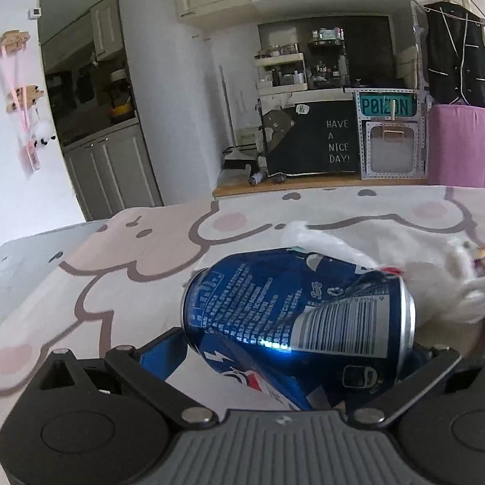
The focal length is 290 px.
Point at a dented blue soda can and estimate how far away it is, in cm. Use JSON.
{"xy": [306, 328], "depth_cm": 10.2}
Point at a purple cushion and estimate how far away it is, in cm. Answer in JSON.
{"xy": [478, 147], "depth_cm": 132.6}
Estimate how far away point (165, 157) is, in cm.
185.4
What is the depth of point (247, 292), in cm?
11.9
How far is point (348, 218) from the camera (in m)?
0.315
